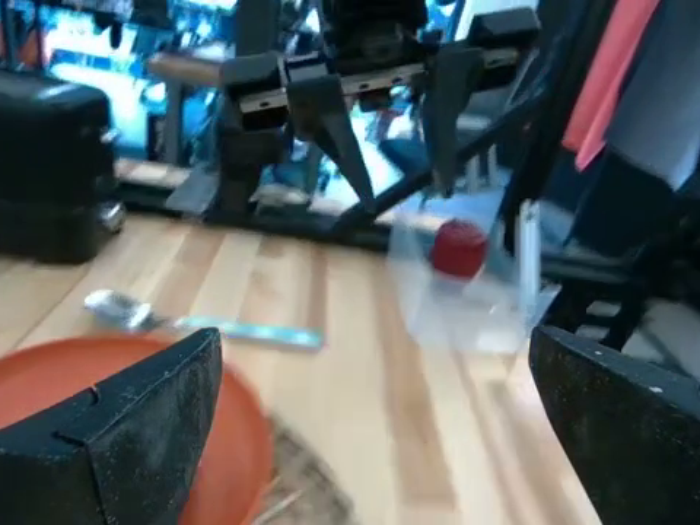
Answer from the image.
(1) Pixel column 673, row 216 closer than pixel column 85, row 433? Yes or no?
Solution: no
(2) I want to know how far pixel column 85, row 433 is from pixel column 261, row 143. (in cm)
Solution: 54.0
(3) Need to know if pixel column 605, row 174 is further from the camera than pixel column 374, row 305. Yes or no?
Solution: yes
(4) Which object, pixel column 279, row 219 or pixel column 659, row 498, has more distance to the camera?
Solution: pixel column 279, row 219
